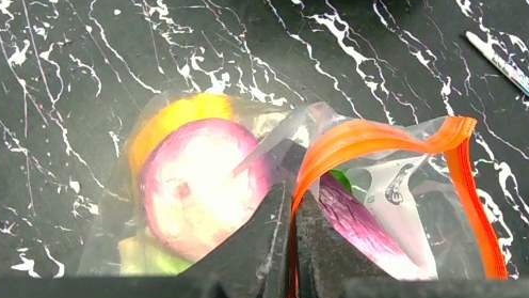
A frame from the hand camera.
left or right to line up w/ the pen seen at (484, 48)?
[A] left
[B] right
[B] right
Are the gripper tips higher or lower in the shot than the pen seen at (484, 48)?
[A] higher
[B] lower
[B] lower
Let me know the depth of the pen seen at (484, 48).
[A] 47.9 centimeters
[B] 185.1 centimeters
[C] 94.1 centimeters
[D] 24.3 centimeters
[A] 47.9 centimeters
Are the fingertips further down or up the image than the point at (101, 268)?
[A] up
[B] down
[A] up
